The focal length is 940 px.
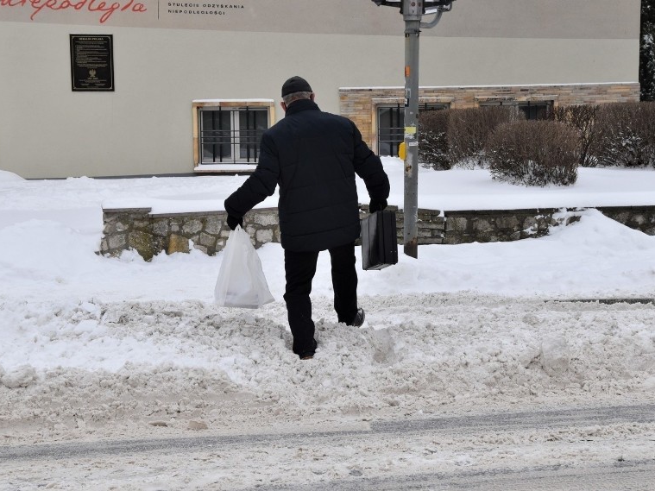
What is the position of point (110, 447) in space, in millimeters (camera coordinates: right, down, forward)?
(-1086, 1012, 4697)

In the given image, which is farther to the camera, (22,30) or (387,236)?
(22,30)

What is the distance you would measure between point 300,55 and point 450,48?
3078mm

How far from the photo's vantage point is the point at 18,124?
18012 millimetres

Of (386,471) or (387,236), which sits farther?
(387,236)

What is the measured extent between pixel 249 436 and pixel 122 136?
14.3m

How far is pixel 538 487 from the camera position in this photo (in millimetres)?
4037

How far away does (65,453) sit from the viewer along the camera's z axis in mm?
4621

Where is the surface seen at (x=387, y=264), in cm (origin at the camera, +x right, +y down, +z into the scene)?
(41, 13, 650)

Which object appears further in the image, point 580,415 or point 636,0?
point 636,0

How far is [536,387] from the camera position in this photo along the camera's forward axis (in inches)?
219

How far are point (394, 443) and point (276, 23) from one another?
49.2 feet

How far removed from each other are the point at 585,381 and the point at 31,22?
15001mm

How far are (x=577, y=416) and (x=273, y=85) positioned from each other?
14409 mm

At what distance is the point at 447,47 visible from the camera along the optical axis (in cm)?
1909

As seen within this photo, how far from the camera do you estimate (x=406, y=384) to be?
5522 millimetres

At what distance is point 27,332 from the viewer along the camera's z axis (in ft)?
20.0

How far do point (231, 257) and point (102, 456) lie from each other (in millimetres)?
1984

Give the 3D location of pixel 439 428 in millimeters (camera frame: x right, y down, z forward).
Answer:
(586, 956, 4906)

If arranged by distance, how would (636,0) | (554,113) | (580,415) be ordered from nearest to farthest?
(580,415) < (554,113) < (636,0)

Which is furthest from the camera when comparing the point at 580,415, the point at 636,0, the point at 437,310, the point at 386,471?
the point at 636,0

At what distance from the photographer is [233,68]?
18.5 metres

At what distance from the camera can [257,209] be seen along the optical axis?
986 centimetres
